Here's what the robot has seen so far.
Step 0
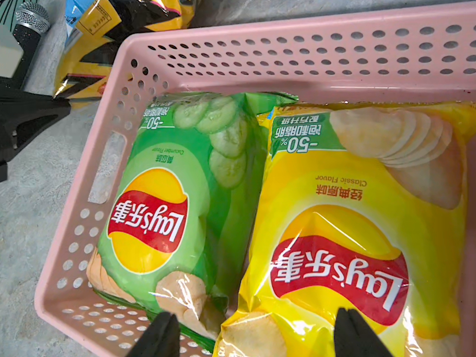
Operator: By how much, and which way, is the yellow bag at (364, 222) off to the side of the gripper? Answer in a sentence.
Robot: Measured left/right from the fingertips, the yellow bag at (364, 222) sits 0.066 metres right.
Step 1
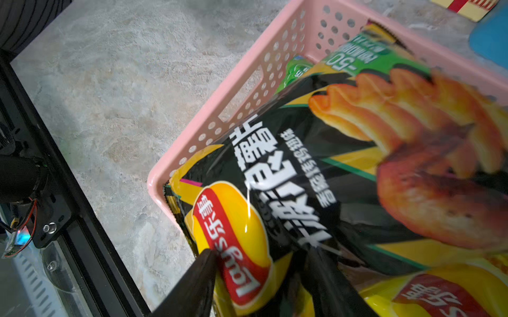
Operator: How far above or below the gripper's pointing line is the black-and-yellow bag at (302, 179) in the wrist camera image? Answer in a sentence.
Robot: Measured in the wrist cam image, the black-and-yellow bag at (302, 179)'s vertical distance from the end effector's aim line is 0.041 metres up.
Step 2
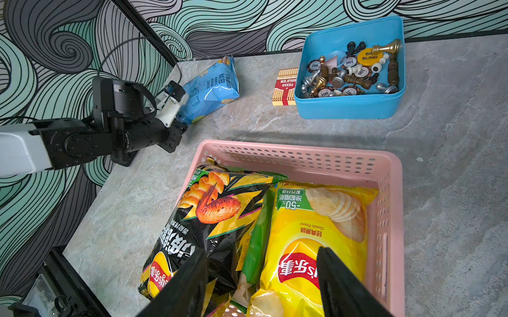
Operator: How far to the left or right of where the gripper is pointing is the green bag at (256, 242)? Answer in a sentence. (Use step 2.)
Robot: The TCP must translate sideways to align with the green bag at (256, 242), by 0.005 metres left.
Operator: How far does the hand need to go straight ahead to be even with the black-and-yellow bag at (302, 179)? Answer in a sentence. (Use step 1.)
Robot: The along-axis distance from the fingertips to the black-and-yellow bag at (302, 179) works out to 0.009 metres.
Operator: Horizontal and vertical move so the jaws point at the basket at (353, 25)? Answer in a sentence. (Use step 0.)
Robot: Aligning the claw with the basket at (353, 25) in the gripper's own frame takes 0.072 metres right and 0.063 metres up.
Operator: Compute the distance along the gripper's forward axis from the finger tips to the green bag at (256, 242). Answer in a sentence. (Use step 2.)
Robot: Projected onto the approach axis, the distance from the fingertips to the green bag at (256, 242) comes to 0.123 metres.
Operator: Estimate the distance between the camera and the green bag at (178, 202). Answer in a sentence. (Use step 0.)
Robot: The distance from the camera to the green bag at (178, 202) comes out to 0.243 metres.
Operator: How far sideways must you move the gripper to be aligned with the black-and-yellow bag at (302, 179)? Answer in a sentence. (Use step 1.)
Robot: Seen from the wrist camera, the black-and-yellow bag at (302, 179) is offset from the fingertips by 0.020 metres right.
